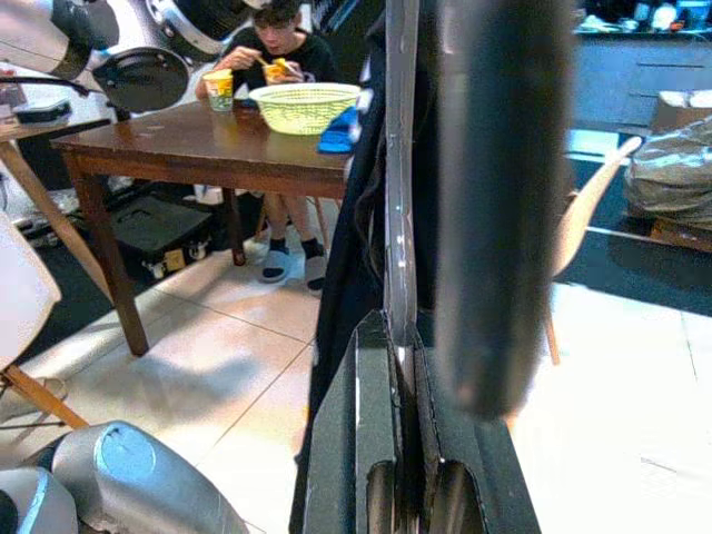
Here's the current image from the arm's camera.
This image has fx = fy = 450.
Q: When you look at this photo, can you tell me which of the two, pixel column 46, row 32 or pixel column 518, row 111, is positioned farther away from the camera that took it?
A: pixel column 46, row 32
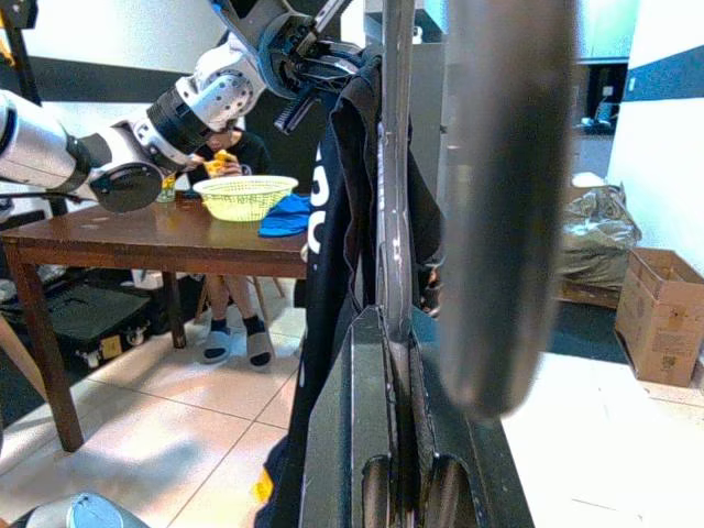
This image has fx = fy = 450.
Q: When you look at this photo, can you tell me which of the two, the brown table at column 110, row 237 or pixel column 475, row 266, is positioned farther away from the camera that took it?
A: brown table at column 110, row 237
